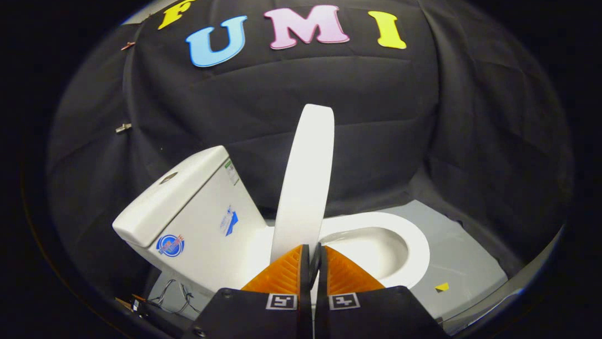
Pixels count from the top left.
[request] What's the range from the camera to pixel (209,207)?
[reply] 0.322 m
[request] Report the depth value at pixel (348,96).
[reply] 0.735 m
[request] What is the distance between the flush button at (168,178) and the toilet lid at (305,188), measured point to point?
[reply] 0.318 m
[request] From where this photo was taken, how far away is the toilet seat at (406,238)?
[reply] 0.374 m
